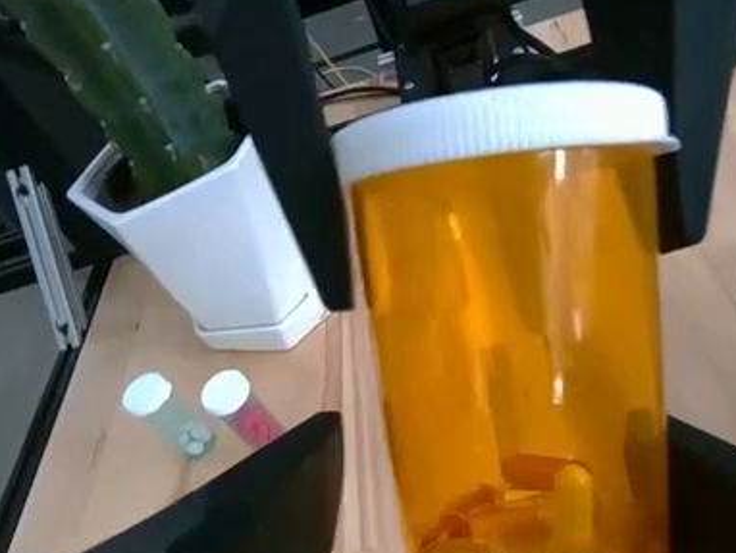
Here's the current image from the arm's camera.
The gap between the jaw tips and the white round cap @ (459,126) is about 5.7 cm.
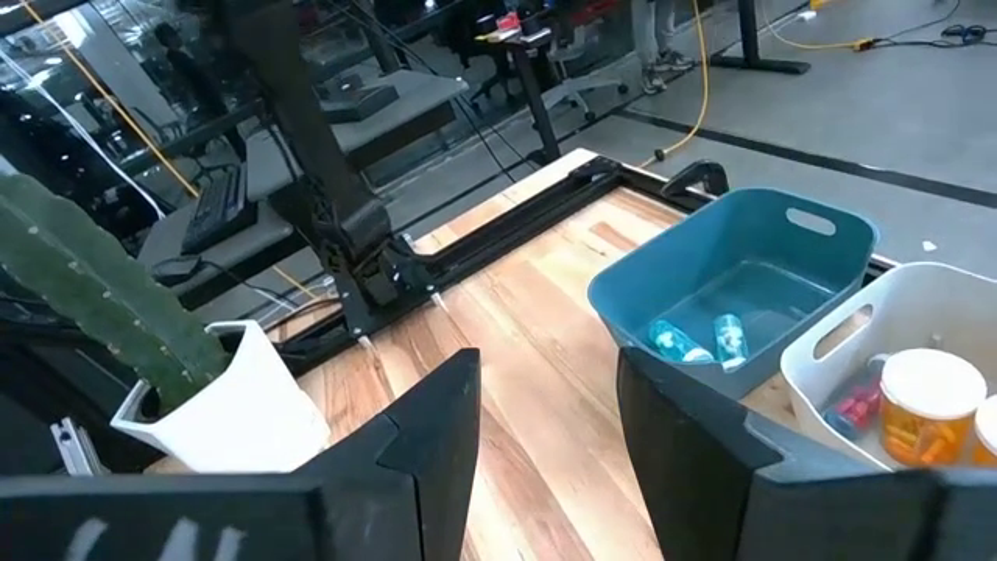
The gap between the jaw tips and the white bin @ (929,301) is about 35.9 cm.
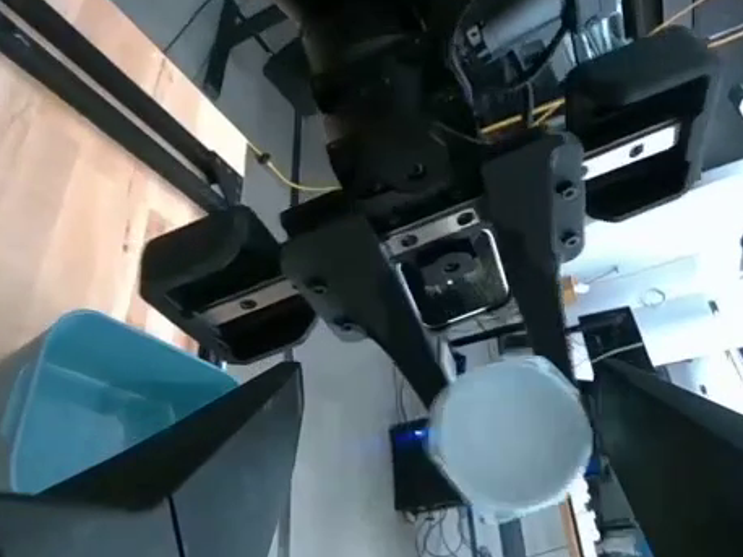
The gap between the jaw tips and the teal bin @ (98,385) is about 44.5 cm.
